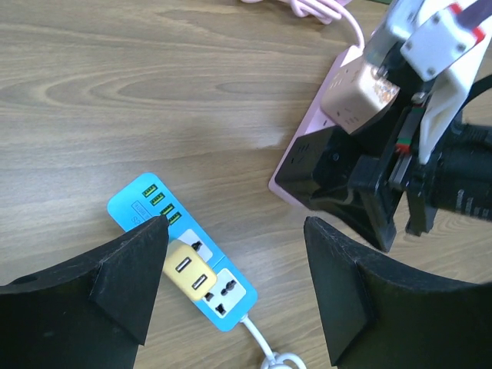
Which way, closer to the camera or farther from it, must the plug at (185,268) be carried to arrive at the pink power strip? farther
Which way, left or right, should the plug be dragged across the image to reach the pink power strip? right
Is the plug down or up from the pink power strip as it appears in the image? down
